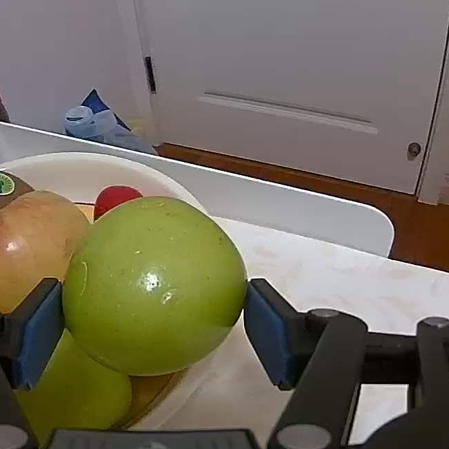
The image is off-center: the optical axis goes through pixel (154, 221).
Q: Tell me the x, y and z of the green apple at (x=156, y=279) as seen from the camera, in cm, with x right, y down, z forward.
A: (0.2, 2.6, 11.9)
